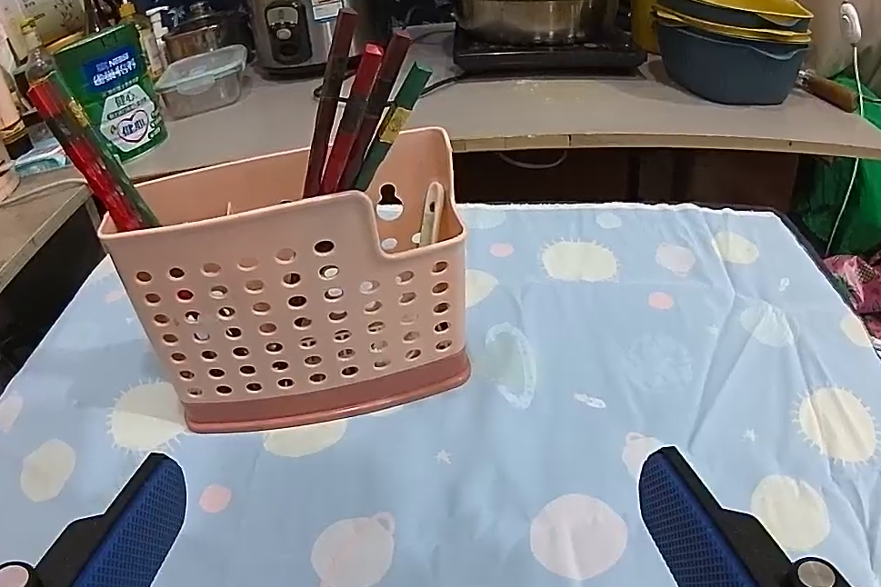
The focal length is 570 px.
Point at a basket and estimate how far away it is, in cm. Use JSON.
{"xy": [281, 308], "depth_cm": 28.3}
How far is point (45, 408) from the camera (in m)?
0.35
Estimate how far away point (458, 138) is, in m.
0.60
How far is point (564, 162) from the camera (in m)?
0.69
